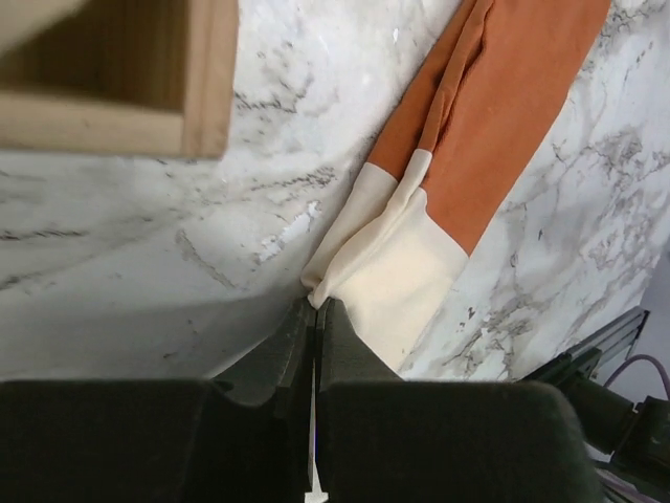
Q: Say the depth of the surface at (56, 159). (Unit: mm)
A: 88
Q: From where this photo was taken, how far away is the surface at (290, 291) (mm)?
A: 147
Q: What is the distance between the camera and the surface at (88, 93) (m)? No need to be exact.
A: 0.09
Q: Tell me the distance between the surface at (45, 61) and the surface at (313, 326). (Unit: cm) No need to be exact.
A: 8
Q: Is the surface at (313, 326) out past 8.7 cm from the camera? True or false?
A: true
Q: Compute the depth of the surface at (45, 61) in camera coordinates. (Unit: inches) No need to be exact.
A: 3
